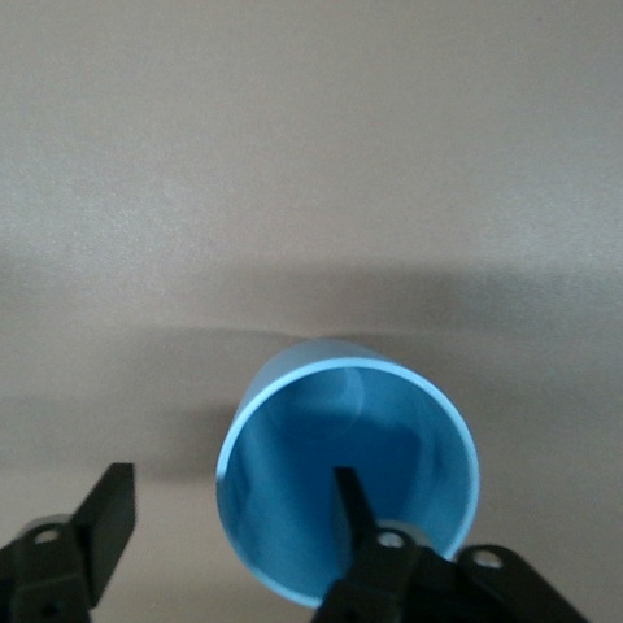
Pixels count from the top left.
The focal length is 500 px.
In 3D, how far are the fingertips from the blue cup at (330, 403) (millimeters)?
101mm
